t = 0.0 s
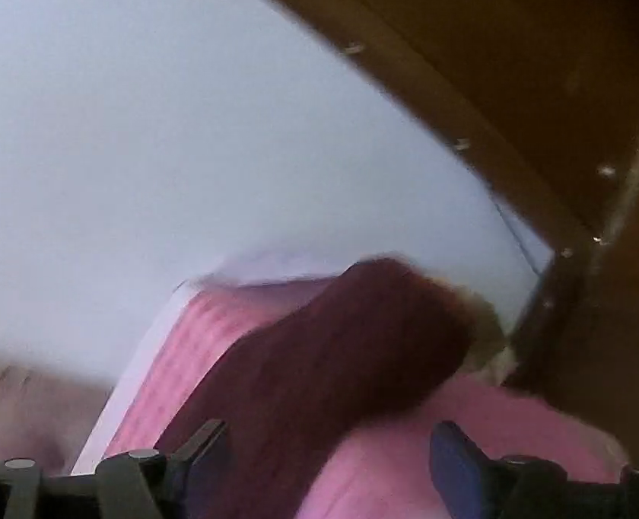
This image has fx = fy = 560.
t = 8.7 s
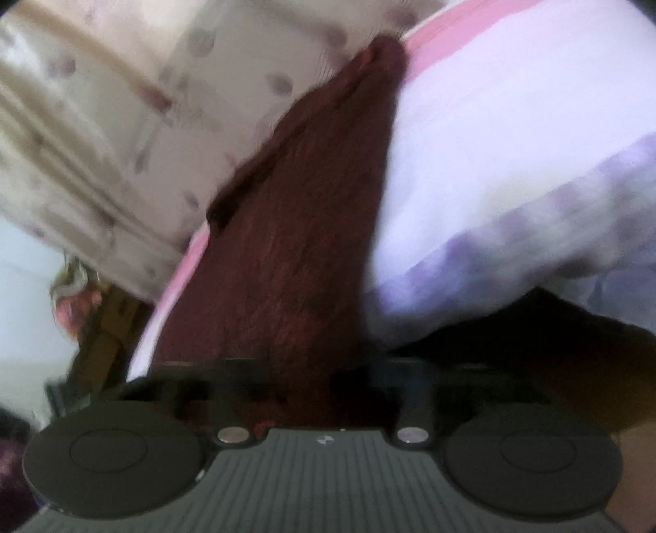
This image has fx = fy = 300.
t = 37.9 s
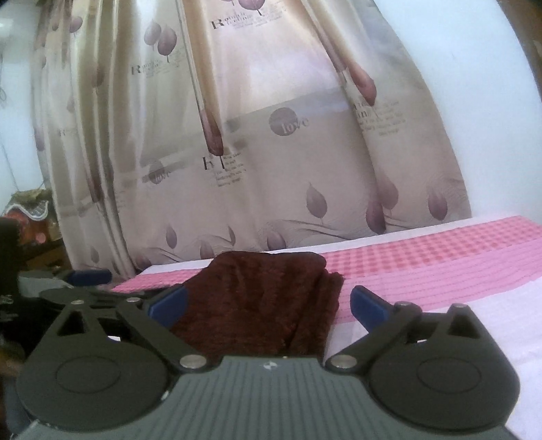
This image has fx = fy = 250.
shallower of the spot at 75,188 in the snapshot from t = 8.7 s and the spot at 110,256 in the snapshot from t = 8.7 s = The spot at 75,188 in the snapshot from t = 8.7 s
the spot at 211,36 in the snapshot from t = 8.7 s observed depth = 51.8 cm
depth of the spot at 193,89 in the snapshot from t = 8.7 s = 63.0 cm
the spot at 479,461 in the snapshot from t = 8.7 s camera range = 4.5 cm
